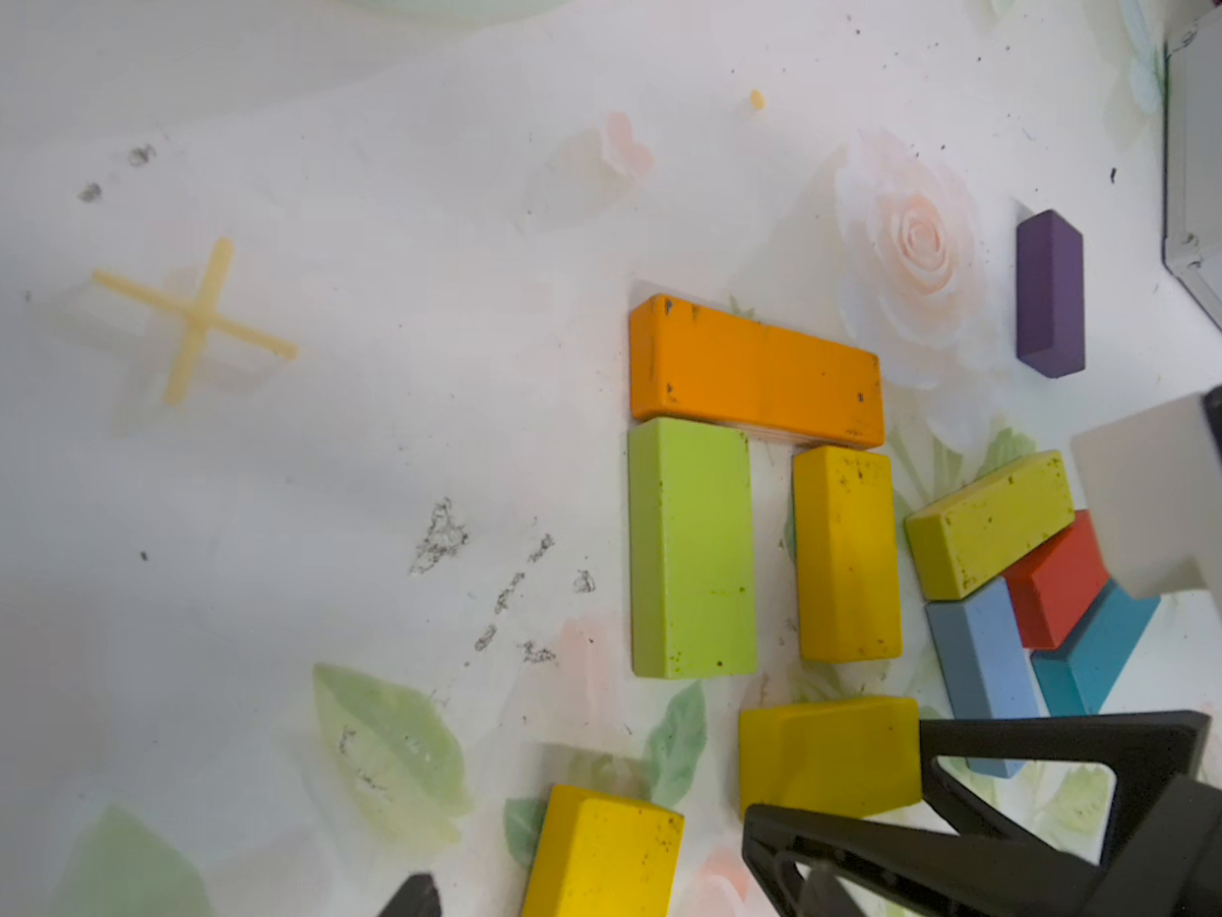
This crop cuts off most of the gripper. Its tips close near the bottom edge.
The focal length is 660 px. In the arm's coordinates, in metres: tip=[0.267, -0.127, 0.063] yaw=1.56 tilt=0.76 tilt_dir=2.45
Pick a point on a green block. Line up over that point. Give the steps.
Green block: at (690, 550)
Going straight down, the gripper lands at: (489, 809)
Offset right in the image ≈ 0.045 m
Offset up in the image ≈ 0.054 m
Image right, in the arm's axes = (cos(yaw), sin(yaw)) = (cos(1.56), sin(1.56)) = (0.011, 1.000)
Image up, in the arm's axes = (-sin(yaw), cos(yaw)) = (-1.000, 0.011)
Move = offset right × image right + offset up × image up = 0.045 × (0.011, 1.000) + 0.054 × (-1.000, 0.011) = (-0.054, 0.046) m
Target = tip + move = (0.267, -0.127) + (-0.054, 0.046) = (0.213, -0.081) m
Length of the move = √((-0.054)² + 0.046²) = 0.071 m
Lined up already (within 0.02 m)? 0.071 ≥ 0.02, so no
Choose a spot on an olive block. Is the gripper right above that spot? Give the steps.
Olive block: at (985, 526)
Going straight down, the gripper lands at: (489, 809)
Offset right in the image ≈ 0.177 m
Offset up in the image ≈ 0.068 m
Image right, in the arm's axes = (cos(yaw), sin(yaw)) = (cos(1.56), sin(1.56)) = (0.011, 1.000)
Image up, in the arm's axes = (-sin(yaw), cos(yaw)) = (-1.000, 0.011)
Move = offset right × image right + offset up × image up = 0.177 × (0.011, 1.000) + 0.068 × (-1.000, 0.011) = (-0.066, 0.178) m
Target = tip + move = (0.267, -0.127) + (-0.066, 0.178) = (0.201, 0.051) m
Length of the move = √((-0.066)² + 0.178²) = 0.190 m
Lined up (within 0.02 m)? 0.190 ≥ 0.02, so no
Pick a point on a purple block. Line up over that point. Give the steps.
Purple block: at (1051, 293)
Going straight down, the gripper lands at: (489, 809)
Offset right in the image ≈ 0.238 m
Offset up in the image ≈ 0.165 m
Image right, in the arm's axes = (cos(yaw), sin(yaw)) = (cos(1.56), sin(1.56)) = (0.011, 1.000)
Image up, in the arm's axes = (-sin(yaw), cos(yaw)) = (-1.000, 0.011)
Move = offset right × image right + offset up × image up = 0.238 × (0.011, 1.000) + 0.165 × (-1.000, 0.011) = (-0.162, 0.240) m
Target = tip + move = (0.267, -0.127) + (-0.162, 0.240) = (0.105, 0.113) m
Length of the move = √((-0.162)² + 0.240²) = 0.290 m
Lined up already (within 0.02 m)? 0.290 ≥ 0.02, so no
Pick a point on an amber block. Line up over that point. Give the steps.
Amber block: at (845, 556)
Going straight down, the gripper lands at: (489, 809)
Offset right in the image ≈ 0.102 m
Offset up in the image ≈ 0.055 m
Image right, in the arm's axes = (cos(yaw), sin(yaw)) = (cos(1.56), sin(1.56)) = (0.011, 1.000)
Image up, in the arm's axes = (-sin(yaw), cos(yaw)) = (-1.000, 0.011)
Move = offset right × image right + offset up × image up = 0.102 × (0.011, 1.000) + 0.055 × (-1.000, 0.011) = (-0.054, 0.103) m
Target = tip + move = (0.267, -0.127) + (-0.054, 0.103) = (0.213, -0.024) m
Length of the move = √((-0.054)² + 0.103²) = 0.116 m
Lined up already (within 0.02 m)? 0.116 ≥ 0.02, so no
